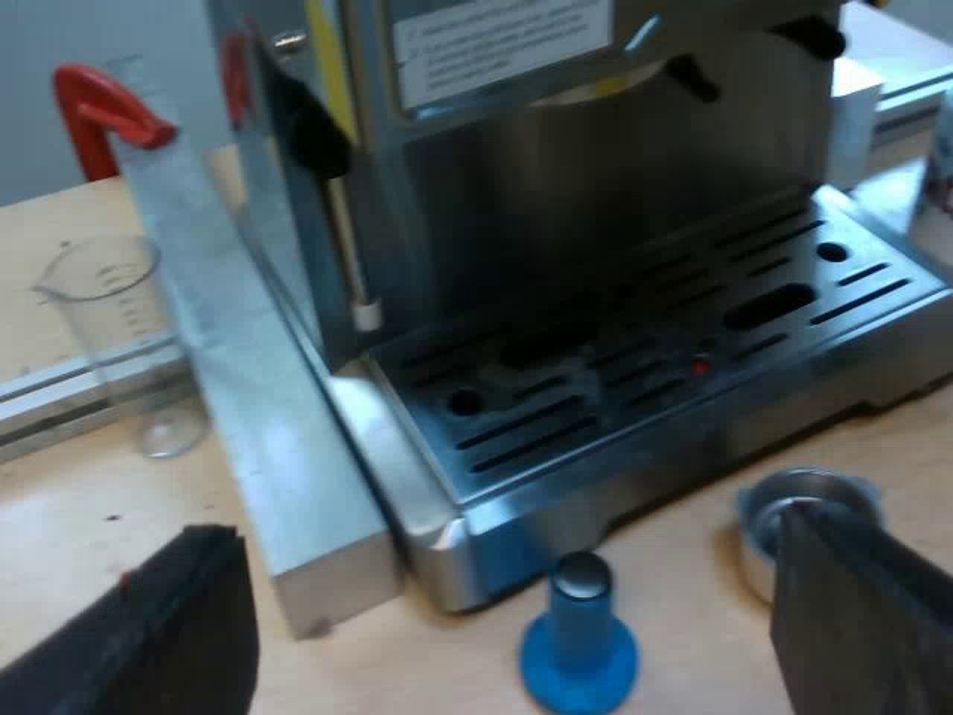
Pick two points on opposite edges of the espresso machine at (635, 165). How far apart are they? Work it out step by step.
True size ≈ 32.3 cm
Endpoints: (292, 328), (831, 73)
Size in pixels = √((831 − 292)² + (328 − 73)²) = 596 px
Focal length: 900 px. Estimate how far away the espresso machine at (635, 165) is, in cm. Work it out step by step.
Depth = focal length × true size ÷ size in pixels = 900 × 32.3 ÷ 596 = 48.8 cm
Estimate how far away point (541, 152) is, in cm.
43.4
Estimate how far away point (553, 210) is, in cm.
45.9
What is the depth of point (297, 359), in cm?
46.4
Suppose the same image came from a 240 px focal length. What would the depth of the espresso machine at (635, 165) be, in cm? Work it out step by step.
Depth = focal length × true size ÷ size in pixels = 240 × 32.3 ÷ 596 = 13.0 cm
